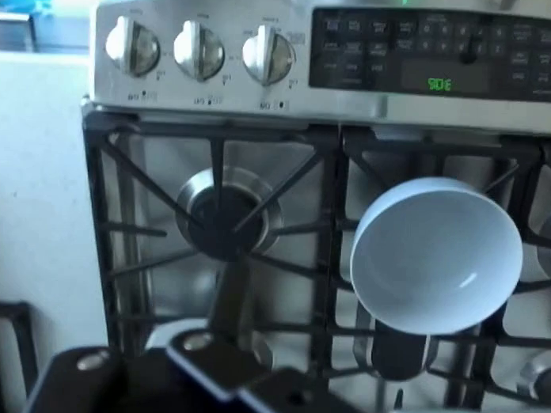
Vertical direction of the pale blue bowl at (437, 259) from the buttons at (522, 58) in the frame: down
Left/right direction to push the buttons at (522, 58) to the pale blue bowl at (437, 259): left.
